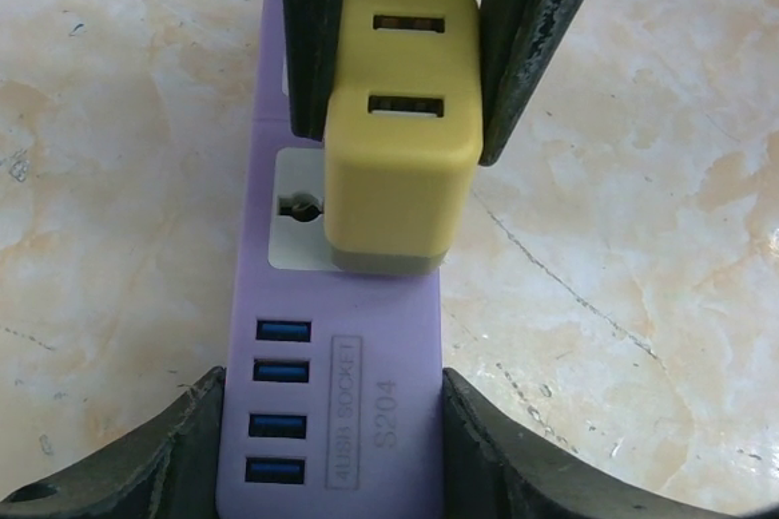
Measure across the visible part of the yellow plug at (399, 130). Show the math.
True span ~ 2.5 cm
Opposite edges: (325, 129), (481, 132)
Span in pixels = sqrt((481 - 325)**2 + (132 - 129)**2) = 156 px
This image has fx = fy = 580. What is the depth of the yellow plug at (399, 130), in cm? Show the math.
Distance = focal length * true span / span in pixels = 580 * 2.5 / 156 = 9.3 cm
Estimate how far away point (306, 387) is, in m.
0.128
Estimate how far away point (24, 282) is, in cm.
16.5
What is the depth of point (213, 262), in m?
0.172
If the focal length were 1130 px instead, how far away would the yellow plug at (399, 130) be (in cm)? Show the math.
Distance = focal length * true span / span in pixels = 1130 * 2.5 / 156 = 18.1 cm
